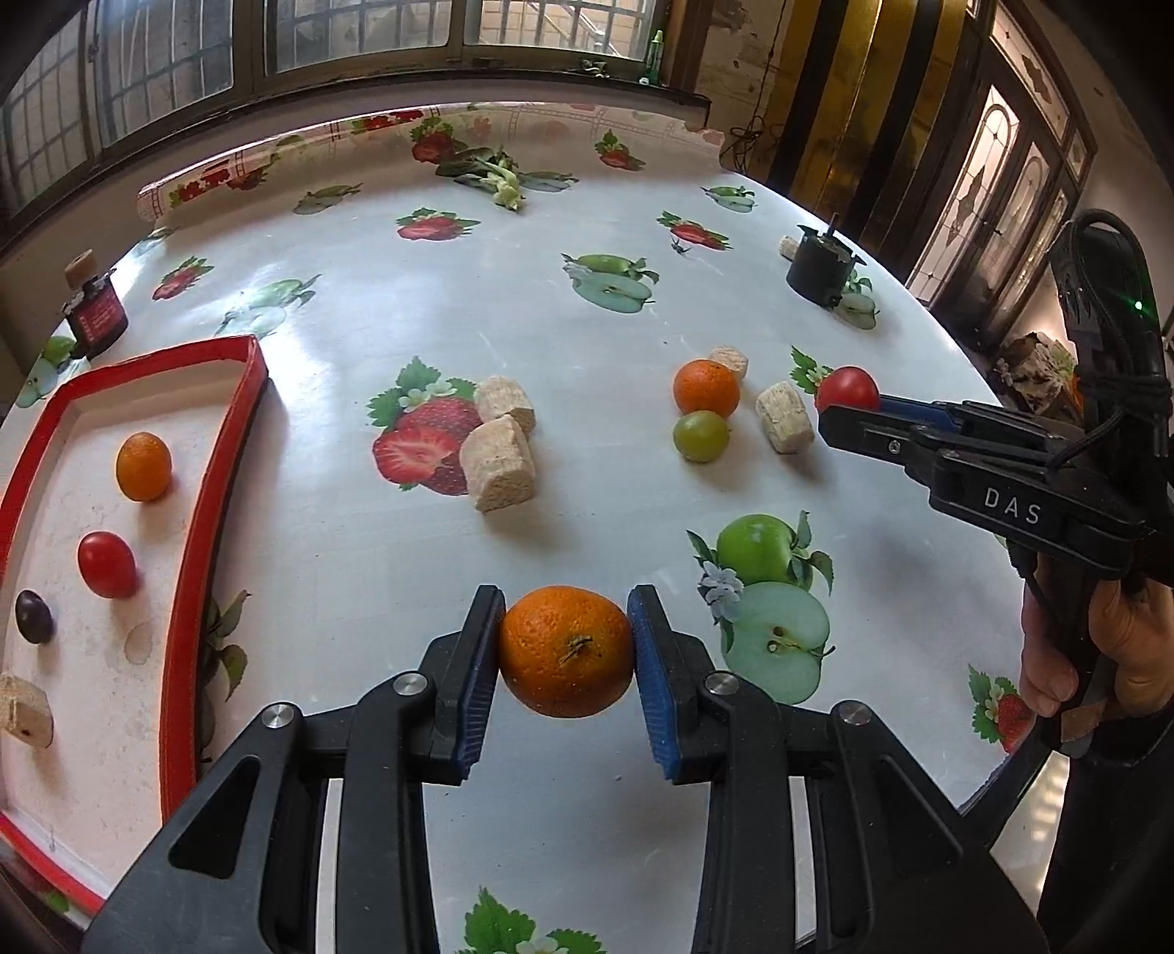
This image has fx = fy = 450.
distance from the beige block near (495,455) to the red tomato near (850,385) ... 6.1 in
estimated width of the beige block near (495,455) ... 1.1 in
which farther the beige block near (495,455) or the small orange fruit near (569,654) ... the beige block
